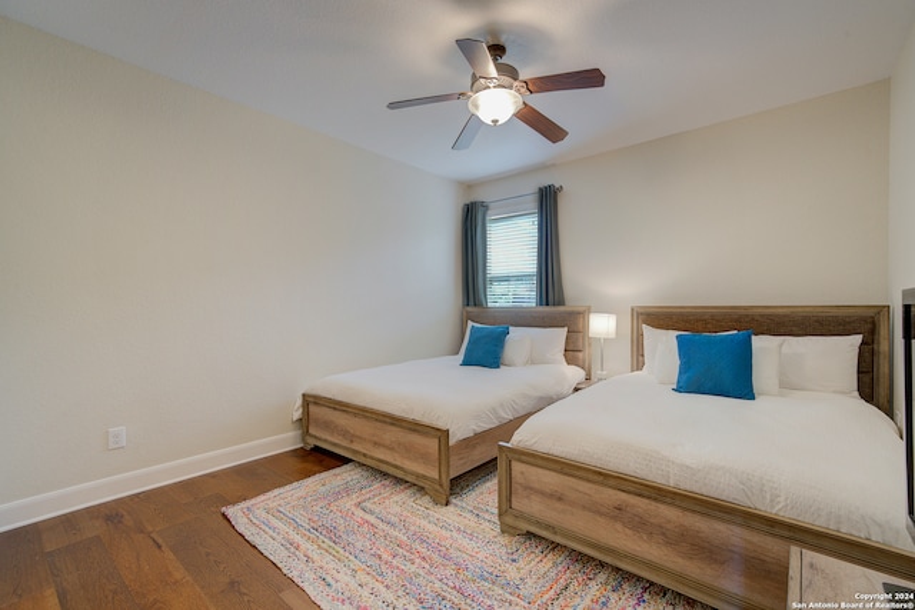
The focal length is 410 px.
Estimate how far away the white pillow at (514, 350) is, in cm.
371.7
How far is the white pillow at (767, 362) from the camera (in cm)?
246.3
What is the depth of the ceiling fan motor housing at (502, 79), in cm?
216.2
